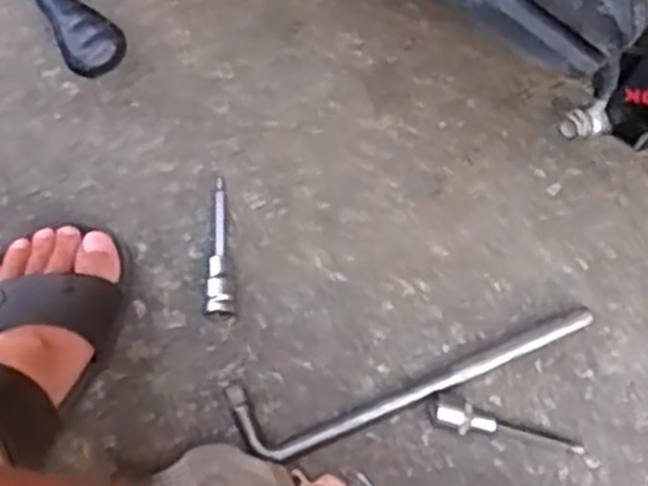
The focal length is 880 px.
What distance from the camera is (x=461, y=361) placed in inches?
23.05

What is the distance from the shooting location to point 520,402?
0.581 m

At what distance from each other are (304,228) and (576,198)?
0.192 metres

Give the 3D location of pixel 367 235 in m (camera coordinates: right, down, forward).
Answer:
(0.030, -0.005, 0.616)

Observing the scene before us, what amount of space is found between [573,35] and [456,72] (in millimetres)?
283

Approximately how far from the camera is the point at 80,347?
0.544 meters

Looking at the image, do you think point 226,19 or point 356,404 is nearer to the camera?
point 356,404

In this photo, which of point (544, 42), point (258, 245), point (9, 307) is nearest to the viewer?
point (544, 42)

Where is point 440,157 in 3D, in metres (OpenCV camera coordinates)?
(0.083, -0.061, 0.635)

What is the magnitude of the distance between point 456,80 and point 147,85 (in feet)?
0.750

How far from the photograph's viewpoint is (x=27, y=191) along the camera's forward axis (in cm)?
62.5

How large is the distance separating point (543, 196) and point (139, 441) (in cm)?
32.3

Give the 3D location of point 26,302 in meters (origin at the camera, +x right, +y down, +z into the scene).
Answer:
(-0.188, 0.038, 0.552)

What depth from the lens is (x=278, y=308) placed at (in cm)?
60.2

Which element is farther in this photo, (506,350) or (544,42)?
(506,350)

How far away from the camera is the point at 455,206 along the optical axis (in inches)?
24.57

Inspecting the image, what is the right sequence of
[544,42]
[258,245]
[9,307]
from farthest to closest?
[258,245] > [9,307] > [544,42]

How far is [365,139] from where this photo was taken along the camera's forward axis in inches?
25.00

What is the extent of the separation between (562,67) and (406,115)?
0.260 metres

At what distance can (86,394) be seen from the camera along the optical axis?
57.3 centimetres

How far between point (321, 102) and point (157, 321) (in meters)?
0.196

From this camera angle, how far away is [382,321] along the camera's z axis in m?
0.598

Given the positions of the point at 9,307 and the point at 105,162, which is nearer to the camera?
the point at 9,307
